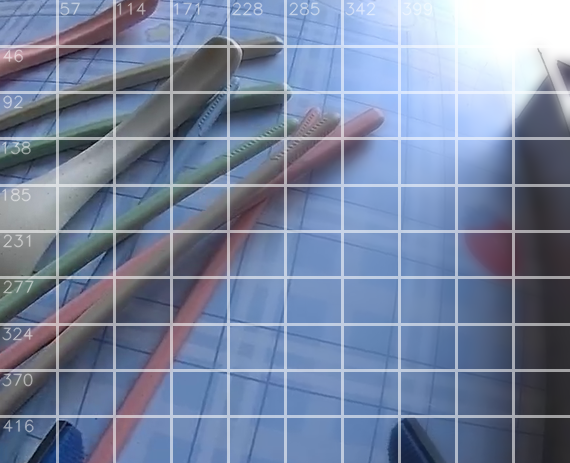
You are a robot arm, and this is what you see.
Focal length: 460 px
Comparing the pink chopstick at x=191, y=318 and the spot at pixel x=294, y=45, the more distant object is the spot at pixel x=294, y=45.
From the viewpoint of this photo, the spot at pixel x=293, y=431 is 0.121 metres away.
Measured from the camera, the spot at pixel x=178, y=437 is 0.116 metres away.
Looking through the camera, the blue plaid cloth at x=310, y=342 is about 0.134 metres away.
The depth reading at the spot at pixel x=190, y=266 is 0.140 metres.
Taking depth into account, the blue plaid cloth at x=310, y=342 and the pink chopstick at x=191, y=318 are 0.036 metres apart.
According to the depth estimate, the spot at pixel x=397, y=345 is 0.137 metres from the camera.
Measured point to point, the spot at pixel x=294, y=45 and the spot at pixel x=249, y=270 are 0.113 metres apart.
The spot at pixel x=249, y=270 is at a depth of 0.143 metres.
